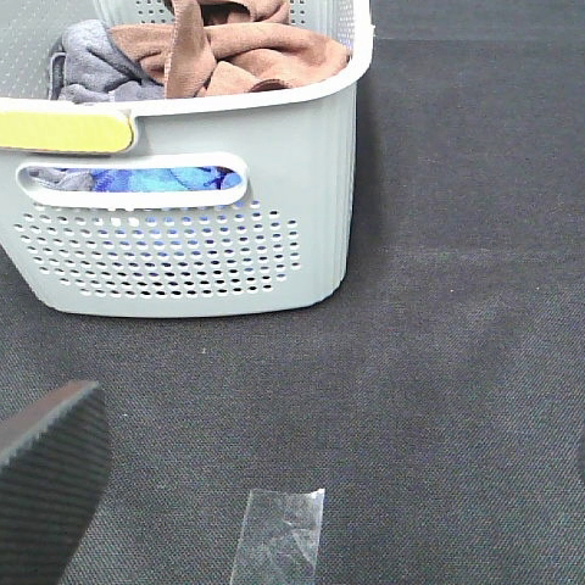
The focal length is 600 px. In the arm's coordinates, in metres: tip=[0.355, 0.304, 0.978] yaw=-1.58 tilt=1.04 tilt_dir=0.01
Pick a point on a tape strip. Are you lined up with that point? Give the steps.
Tape strip: at (278, 536)
Where the gripper would land if it went straight down: below the picture
Error right in the picture ~ -0.040 m
Error up in the picture ~ 0.045 m
Picture right, in the arm's axes = (cos(yaw), sin(yaw)) = (cos(-1.58), sin(-1.58)) = (-0.009, -1.000)
Picture up, in the arm's axes = (-sin(yaw), cos(yaw)) = (1.000, -0.009)
Move = error right * picture right + error up * picture up = -0.040 * (-0.009, -1.000) + 0.045 * (1.000, -0.009) = (0.045, 0.040) m
Target = tip + move = (0.355, 0.304) + (0.045, 0.040) = (0.400, 0.344) m
Length of the move = sqrt(0.045**2 + 0.040**2) = 0.060 m
Lined up (within 0.02 m)? 0.060 >= 0.02, so no
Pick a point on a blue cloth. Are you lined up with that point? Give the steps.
Blue cloth: at (154, 179)
Where the gripper would land if it went straight down: below the picture
Error right in the picture ~ -0.130 m
Error up in the picture ~ 0.248 m
Picture right, in the arm's axes = (cos(yaw), sin(yaw)) = (cos(-1.58), sin(-1.58)) = (-0.009, -1.000)
Picture up, in the arm's axes = (-sin(yaw), cos(yaw)) = (1.000, -0.009)
Move = error right * picture right + error up * picture up = -0.130 * (-0.009, -1.000) + 0.248 * (1.000, -0.009) = (0.249, 0.128) m
Target = tip + move = (0.355, 0.304) + (0.249, 0.128) = (0.604, 0.432) m
Length of the move = sqrt(0.249**2 + 0.128**2) = 0.280 m
Lined up (within 0.02 m)? 0.280 >= 0.02, so no
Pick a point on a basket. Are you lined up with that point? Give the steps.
Basket: at (190, 243)
Where the gripper would land if it went straight down: below the picture
Error right in the picture ~ -0.098 m
Error up in the picture ~ 0.193 m
Picture right, in the arm's axes = (cos(yaw), sin(yaw)) = (cos(-1.58), sin(-1.58)) = (-0.009, -1.000)
Picture up, in the arm's axes = (-sin(yaw), cos(yaw)) = (1.000, -0.009)
Move = error right * picture right + error up * picture up = -0.098 * (-0.009, -1.000) + 0.193 * (1.000, -0.009) = (0.194, 0.096) m
Target = tip + move = (0.355, 0.304) + (0.194, 0.096) = (0.549, 0.400) m
Length of the move = sqrt(0.194**2 + 0.096**2) = 0.216 m
Lined up (within 0.02 m)? 0.216 >= 0.02, so no
